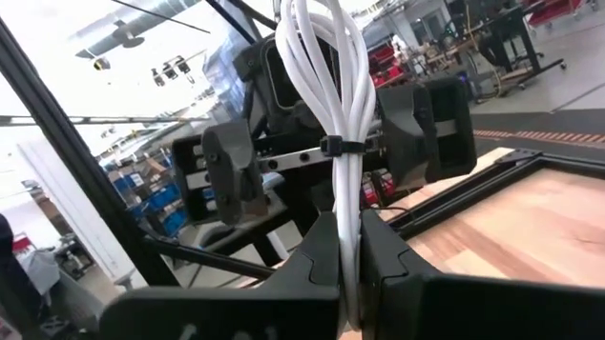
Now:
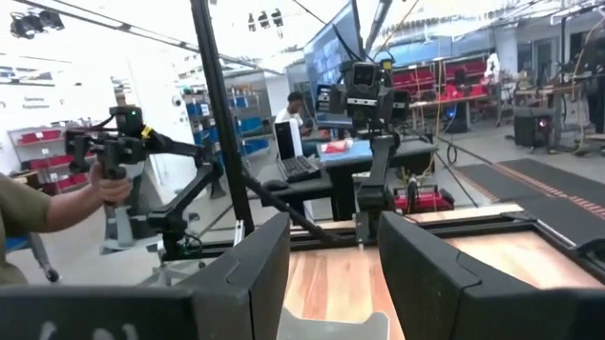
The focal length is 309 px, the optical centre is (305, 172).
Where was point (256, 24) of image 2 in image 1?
[162, 77]
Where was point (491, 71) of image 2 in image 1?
[399, 51]
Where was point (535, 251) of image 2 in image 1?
[570, 190]
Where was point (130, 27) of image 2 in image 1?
[10, 118]
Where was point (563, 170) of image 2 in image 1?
[497, 113]
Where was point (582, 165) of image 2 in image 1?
[510, 103]
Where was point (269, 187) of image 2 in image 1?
[211, 237]
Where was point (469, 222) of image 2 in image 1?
[465, 187]
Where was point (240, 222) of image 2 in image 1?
hidden
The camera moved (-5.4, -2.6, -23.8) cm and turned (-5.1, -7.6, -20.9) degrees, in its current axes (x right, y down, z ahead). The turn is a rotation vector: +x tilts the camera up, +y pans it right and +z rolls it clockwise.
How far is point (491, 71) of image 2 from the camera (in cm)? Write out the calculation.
Match in image 1: (399, 51)
Lens distortion: small
Corrected for the turn = (399, 51) rotated by (5.1, 7.6, 20.9) degrees = (496, 64)
Disparity in y = 64 - 71 = -7 px, too small to triangulate
Depth: about 479.3 cm
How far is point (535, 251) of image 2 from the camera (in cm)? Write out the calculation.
Match in image 1: (570, 190)
Lens distortion: small
Corrected for the turn = (570, 190) rotated by (5.1, 7.6, 20.9) degrees = (622, 276)
Disparity in x = 622 - 535 = 87 px
Pixels from centre = 622 - 305 = 317 px
Depth = (focal length * move right - pixels from centre * move ahead) / disparity = (309 * (-5.4) - 317 * (-23.8)) / 87 = (-1668.6 - (-7544.6)) / 87 = 5876 / 87 = 67.5 cm
